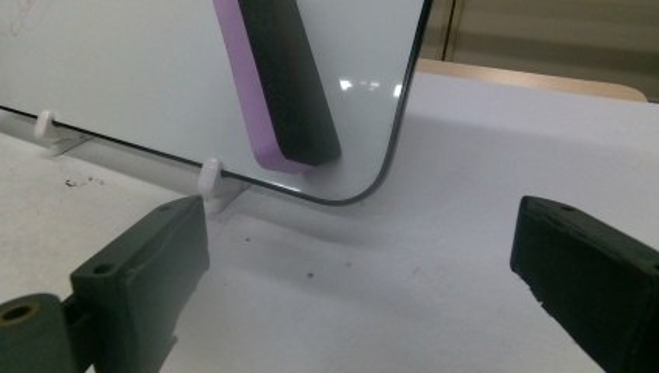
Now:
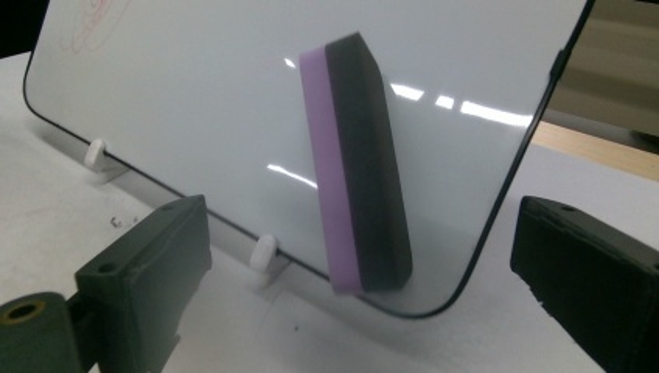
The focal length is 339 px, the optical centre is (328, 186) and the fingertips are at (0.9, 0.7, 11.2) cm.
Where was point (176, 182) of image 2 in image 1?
[125, 135]
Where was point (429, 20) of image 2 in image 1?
out of view
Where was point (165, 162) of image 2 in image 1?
[112, 117]
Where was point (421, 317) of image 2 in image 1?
[356, 201]
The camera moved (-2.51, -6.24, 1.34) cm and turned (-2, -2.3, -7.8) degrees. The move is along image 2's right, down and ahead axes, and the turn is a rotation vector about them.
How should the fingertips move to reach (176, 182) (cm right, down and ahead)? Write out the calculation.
In image 1: (125, 135)
Lens distortion: small
Corrected for the turn = (125, 135) rotated by (2, 2.3, 7.8) degrees = (151, 98)
Disparity in y = 98 - 182 = -84 px
Pixels from centre = 98 - 186 = -88 px
Depth = (focal length * move down - pixels from centre * move ahead) / disparity = (339 * (-6.24) - (-88) * 1.34) / (-84) = (-2115.36 - (-117.92)) / (-84) = -1997.44 / (-84) = 23.8 cm
Right of the camera ≈ -10.8 cm
Down from the camera ≈ -0.2 cm
From the fingertips = (right, down, depth) - fingertips = (-10.8, -0.2, 23.8) - (0.9, 0.7, 11.2) = (-11.7, -0.9, 12.6) cm
Between the fingers? no
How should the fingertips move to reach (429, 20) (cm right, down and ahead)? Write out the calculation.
In image 1: out of view, so can't triangulate
Estimated depth ≈ 17.4 cm
Right of the camera = (x - centre x) * depth / focal length = (429 - 328) * 17.4 / 339 = 5.2 cm
Down from the camera = (y - centre y) * depth / focal length = (20 - 186) * 17.4 / 339 = -8.5 cm
From the fingertips = (right, down, depth) - fingertips = (5.2, -8.5, 17.4) - (0.9, 0.7, 11.2) = (4.3, -9.2, 6.2) cm
Between the fingers? no
